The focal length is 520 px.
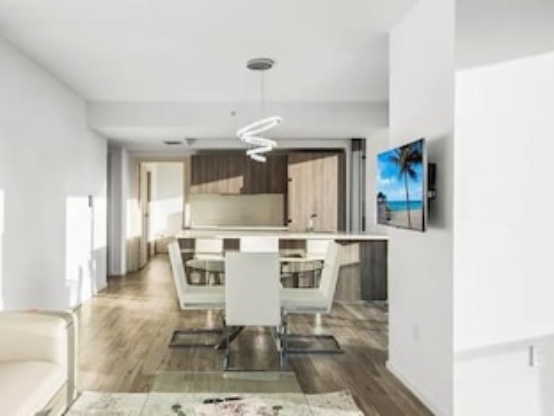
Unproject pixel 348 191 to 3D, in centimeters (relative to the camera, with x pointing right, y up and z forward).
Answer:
(113, 27, 878)

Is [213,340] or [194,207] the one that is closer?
[213,340]

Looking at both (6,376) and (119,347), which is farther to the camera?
(119,347)

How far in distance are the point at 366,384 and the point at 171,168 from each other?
34.5 ft

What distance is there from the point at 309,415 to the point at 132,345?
3.00 metres

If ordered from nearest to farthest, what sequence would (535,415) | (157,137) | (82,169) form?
(535,415), (82,169), (157,137)

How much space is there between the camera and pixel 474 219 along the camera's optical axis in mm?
3270

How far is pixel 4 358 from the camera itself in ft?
9.10

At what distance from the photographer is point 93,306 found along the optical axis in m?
6.58

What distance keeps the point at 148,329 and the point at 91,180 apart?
268cm

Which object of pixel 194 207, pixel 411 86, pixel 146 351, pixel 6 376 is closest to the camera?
pixel 6 376

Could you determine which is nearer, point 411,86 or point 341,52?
point 411,86

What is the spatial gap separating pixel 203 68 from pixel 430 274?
3180mm

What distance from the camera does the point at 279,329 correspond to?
4706mm

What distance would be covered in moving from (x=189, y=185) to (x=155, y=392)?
7868mm

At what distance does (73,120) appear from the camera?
20.5 ft

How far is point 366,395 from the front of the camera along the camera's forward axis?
3779mm

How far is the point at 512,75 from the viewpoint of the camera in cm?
330

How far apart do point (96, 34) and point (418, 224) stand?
293 centimetres

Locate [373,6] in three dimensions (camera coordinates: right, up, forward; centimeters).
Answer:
(67, 143, 386)

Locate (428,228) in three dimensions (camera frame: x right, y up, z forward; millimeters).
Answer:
(980, -137, 3613)

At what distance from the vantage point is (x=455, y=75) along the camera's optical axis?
3282 millimetres

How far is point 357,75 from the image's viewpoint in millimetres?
5976
